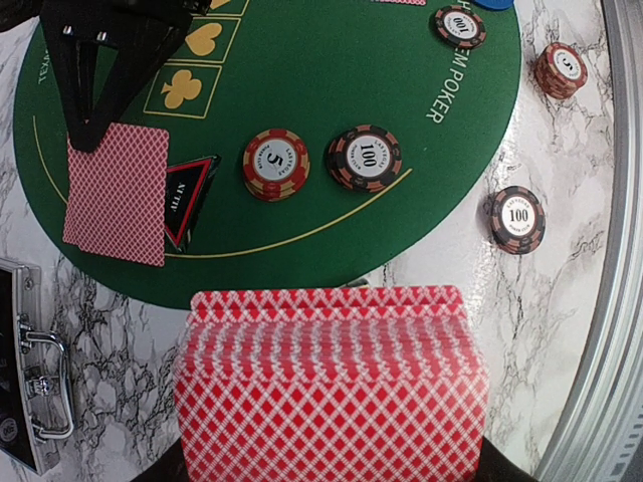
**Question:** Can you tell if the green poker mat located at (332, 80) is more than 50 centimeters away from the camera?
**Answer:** no

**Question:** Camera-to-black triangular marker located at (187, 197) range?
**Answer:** 20.4 centimeters

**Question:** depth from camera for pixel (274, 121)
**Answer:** 21.2 centimeters

